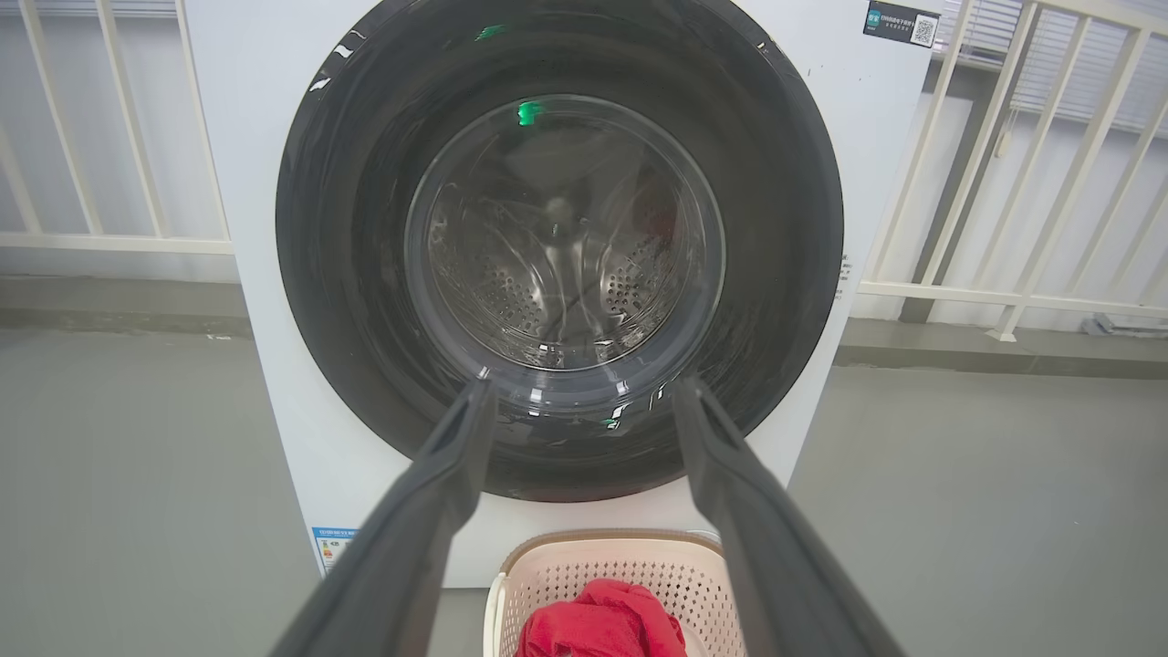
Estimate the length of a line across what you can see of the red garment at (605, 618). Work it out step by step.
Real size ≈ 16.4 cm
Edge pixels: (529, 618), (674, 618)
Size in the image = 674 - 529 = 145 px
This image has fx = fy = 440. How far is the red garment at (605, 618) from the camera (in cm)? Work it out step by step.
Distance from the camera = focal length * real size / size in the image = 440 * 16.4 / 145 = 49.8 cm
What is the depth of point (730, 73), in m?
0.333
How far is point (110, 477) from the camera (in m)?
0.766
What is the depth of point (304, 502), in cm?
52.8
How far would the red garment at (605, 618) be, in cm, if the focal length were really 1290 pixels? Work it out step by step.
Distance from the camera = focal length * real size / size in the image = 1290 * 16.4 / 145 = 145.9 cm
